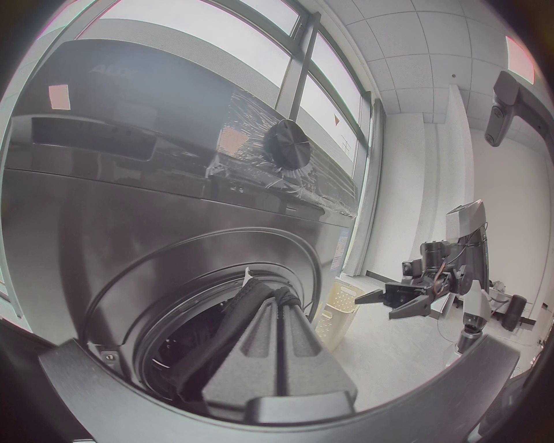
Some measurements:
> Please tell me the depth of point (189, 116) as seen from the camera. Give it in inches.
around 3.5 inches
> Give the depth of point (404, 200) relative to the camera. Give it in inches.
around 69.0 inches
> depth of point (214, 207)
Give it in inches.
around 4.9 inches
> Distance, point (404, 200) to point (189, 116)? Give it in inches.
around 100.2 inches
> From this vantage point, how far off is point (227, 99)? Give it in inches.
around 4.3 inches
